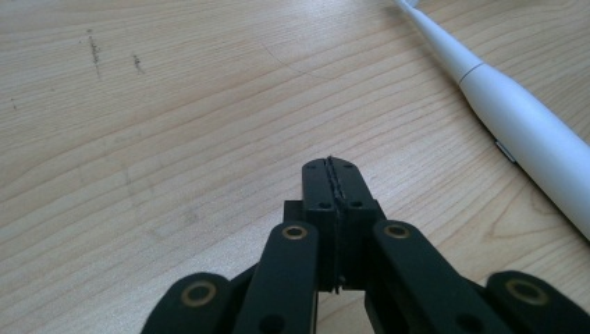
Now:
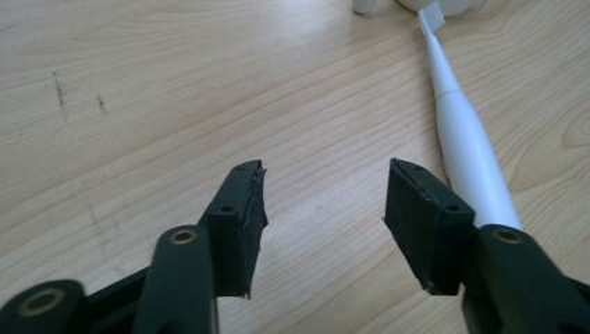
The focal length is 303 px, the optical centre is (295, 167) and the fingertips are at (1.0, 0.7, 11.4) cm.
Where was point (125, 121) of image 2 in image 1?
[162, 80]
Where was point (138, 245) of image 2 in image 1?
[175, 209]
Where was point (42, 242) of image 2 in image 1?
[72, 200]
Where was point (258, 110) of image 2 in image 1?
[303, 74]
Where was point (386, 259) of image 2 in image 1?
[451, 237]
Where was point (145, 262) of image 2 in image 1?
[183, 227]
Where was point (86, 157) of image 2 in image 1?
[121, 115]
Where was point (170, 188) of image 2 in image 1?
[210, 150]
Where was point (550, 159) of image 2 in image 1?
out of view
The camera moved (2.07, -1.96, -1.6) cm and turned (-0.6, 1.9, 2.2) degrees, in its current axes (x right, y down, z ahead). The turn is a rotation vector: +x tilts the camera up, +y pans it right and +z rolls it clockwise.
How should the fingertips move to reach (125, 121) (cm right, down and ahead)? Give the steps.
In image 1: (162, 80)
Lens distortion: small
With the camera's turn undone = (162, 80) rotated by (0.6, -1.9, -2.2) degrees = (146, 81)
Parallax in y = 81 − 121 = -40 px
Pixels from centre = 81 − 167 = -86 px
Depth = (focal length × move down − pixels from centre × move ahead) ÷ parallax = (303 × (-1.96) − (-86) × (-1.6)) ÷ (-40) = (-593.88 − 137.6) ÷ (-40) = -731.48 ÷ (-40) = 18.3 cm
Right of the camera = (x − centre x) × depth ÷ focal length = (125 − 295) × 18.3 ÷ 303 = -10.3 cm
Down from the camera = (y − centre y) × depth ÷ focal length = (121 − 167) × 18.3 ÷ 303 = -2.8 cm
From the fingertips = (right, down, depth) − fingertips = (-10.3, -2.8, 18.3) − (1.0, 0.7, 11.4) = (-11.3, -3.5, 6.9) cm
Is that point where the fingertips would close? no
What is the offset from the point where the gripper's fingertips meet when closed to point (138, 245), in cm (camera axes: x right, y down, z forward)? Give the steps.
In image 1: (175, 209)
Lens distortion: small
With the camera's turn undone = (175, 209) rotated by (0.6, -1.9, -2.2) degrees = (165, 211)
Parallax in y = 211 − 245 = -34 px
Pixels from centre = 211 − 167 = 44 px
Depth = (focal length × move down − pixels from centre × move ahead) ÷ parallax = (303 × (-1.96) − 44 × (-1.6)) ÷ (-34) = (-593.88 − (-70.4)) ÷ (-34) = -523.48 ÷ (-34) = 15.4 cm
Right of the camera = (x − centre x) × depth ÷ focal length = (138 − 295) × 15.4 ÷ 303 = -8.0 cm
Down from the camera = (y − centre y) × depth ÷ focal length = (245 − 167) × 15.4 ÷ 303 = 4.0 cm
From the fingertips = (right, down, depth) − fingertips = (-8.0, 4.0, 15.4) − (1.0, 0.7, 11.4) = (-9.0, 3.3, 4.0) cm
Is that point where the fingertips would close? no
